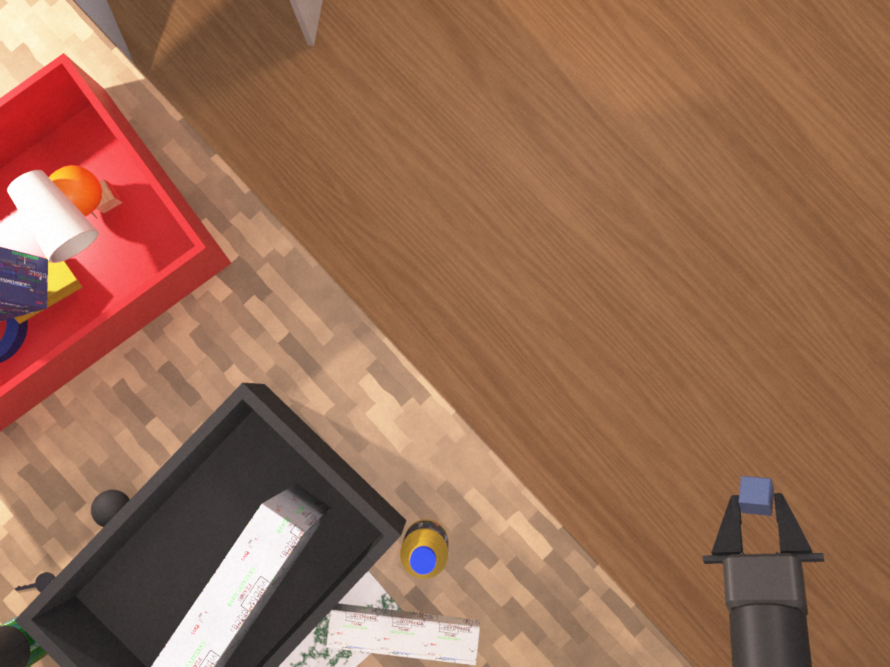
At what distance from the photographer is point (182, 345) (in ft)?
3.685

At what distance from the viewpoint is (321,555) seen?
1099 millimetres

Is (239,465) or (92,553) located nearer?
(92,553)

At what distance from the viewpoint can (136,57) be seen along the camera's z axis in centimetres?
194.6

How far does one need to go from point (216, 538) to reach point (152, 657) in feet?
0.564

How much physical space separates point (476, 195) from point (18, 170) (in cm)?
101.6

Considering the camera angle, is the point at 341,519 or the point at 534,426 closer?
the point at 341,519

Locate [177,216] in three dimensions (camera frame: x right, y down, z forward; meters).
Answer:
(-0.322, -0.141, 1.014)

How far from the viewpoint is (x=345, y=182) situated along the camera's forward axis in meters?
1.920

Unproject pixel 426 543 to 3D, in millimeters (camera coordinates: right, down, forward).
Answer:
(-21, 247, 991)

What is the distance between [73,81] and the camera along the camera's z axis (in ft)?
3.530

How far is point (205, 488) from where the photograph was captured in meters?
1.106

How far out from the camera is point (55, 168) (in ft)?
3.737

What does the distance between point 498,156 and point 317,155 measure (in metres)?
0.413

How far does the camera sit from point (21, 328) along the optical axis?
3.637ft

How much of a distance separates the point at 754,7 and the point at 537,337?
3.008 ft

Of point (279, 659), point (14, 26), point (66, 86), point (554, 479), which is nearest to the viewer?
point (279, 659)

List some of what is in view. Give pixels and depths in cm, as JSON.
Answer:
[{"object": "cup", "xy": [52, 216], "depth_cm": 98.9}, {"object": "bottle", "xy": [425, 549], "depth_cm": 97.1}]
